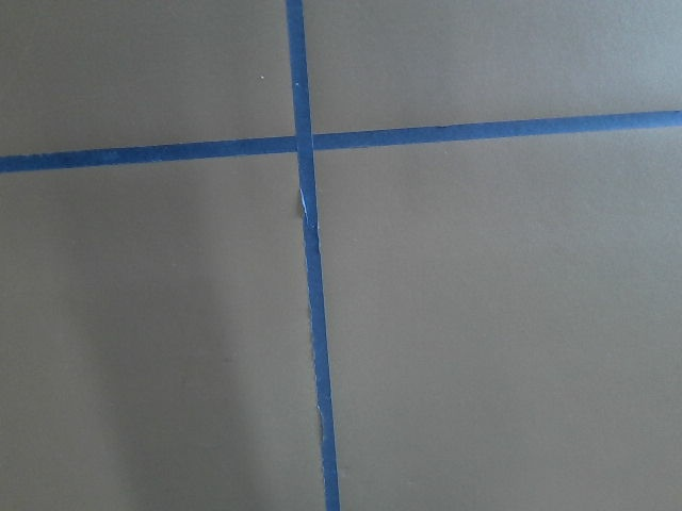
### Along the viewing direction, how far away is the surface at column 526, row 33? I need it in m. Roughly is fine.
About 0.30 m

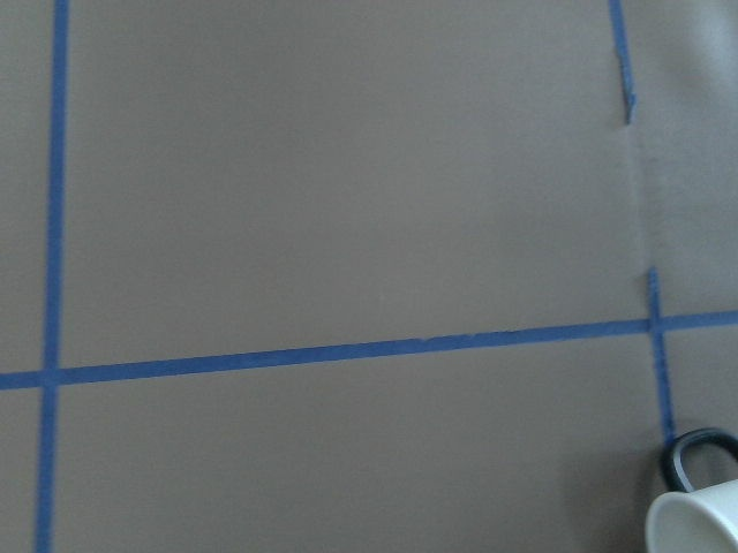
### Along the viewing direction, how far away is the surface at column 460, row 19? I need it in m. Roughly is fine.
About 0.40 m

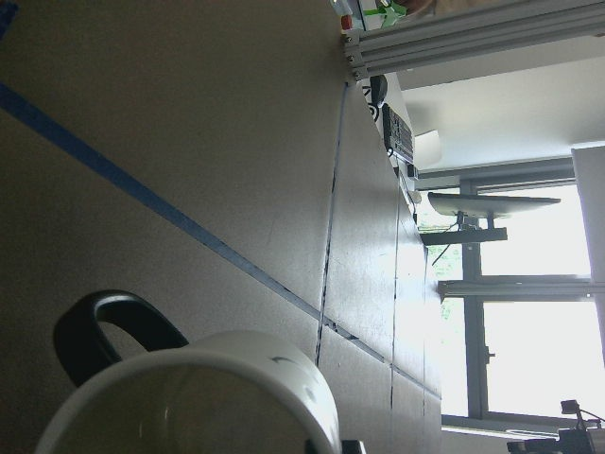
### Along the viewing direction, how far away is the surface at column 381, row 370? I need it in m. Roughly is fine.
About 0.74 m

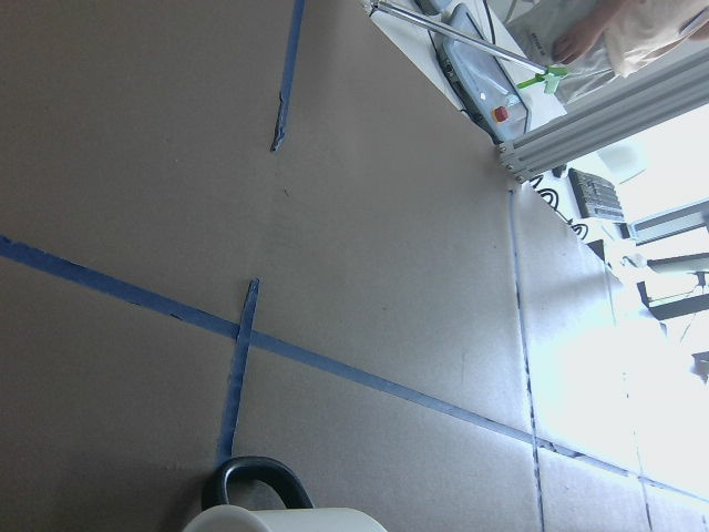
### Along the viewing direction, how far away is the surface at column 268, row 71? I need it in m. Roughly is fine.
About 0.42 m

